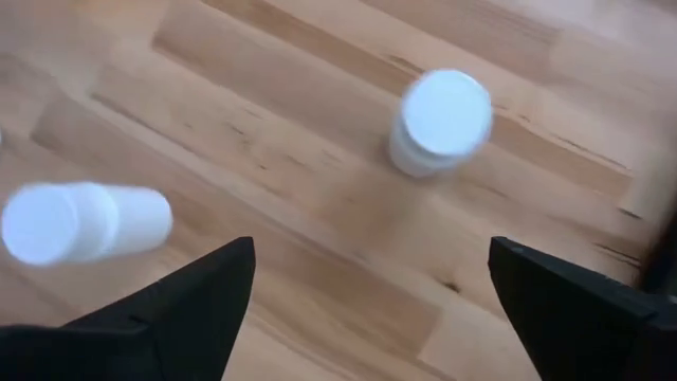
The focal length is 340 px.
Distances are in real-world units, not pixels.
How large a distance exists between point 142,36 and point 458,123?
0.213m

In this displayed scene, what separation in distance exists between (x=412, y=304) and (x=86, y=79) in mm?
255

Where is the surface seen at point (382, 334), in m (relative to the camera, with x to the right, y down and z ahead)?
(0.022, 0.085, 0.202)

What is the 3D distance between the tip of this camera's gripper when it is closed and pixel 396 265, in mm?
100

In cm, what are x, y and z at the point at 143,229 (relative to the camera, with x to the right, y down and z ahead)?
(-11.2, 2.1, 19.0)

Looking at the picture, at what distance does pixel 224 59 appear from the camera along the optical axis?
21.9 cm

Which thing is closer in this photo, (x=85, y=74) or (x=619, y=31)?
(x=619, y=31)

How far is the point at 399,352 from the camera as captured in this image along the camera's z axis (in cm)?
20.1

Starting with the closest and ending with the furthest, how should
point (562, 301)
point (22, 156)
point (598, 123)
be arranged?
point (562, 301), point (598, 123), point (22, 156)

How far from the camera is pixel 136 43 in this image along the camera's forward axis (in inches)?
8.83

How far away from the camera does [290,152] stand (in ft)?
0.697

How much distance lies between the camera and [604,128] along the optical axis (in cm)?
19.9

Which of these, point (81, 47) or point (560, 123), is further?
point (81, 47)

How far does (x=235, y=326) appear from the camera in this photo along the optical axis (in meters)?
0.091

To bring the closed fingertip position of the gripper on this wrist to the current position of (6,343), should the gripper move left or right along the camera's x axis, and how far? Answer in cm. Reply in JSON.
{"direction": "left", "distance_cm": 4.5}

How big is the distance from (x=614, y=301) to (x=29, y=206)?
20.6 cm

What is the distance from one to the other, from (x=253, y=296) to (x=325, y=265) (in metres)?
0.048

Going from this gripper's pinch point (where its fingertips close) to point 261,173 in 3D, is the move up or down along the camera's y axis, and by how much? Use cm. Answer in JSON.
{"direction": "up", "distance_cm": 2.9}

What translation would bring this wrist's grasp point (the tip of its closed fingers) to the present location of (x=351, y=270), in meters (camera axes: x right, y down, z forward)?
(-0.007, 0.029, 0.096)

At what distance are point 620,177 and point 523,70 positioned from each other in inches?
3.29

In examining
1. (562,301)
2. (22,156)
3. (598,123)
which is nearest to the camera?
(562,301)

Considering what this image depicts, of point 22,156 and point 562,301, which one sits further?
point 22,156

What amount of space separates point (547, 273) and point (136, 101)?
0.801 feet

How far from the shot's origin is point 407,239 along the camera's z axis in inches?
8.04

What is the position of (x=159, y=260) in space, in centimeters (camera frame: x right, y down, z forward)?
(-11.7, 4.4, 21.4)

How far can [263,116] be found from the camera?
0.706ft

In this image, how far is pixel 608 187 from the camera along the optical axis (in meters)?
0.197
